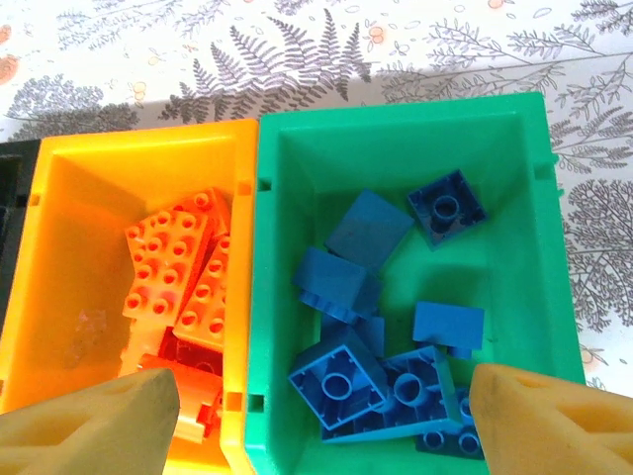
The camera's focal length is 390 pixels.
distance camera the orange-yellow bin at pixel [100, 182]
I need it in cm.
22.3 cm
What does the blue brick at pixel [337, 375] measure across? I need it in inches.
1.4 in
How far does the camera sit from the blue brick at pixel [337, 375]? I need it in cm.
17.4 cm
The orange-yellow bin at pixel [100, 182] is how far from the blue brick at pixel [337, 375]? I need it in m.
0.173 m
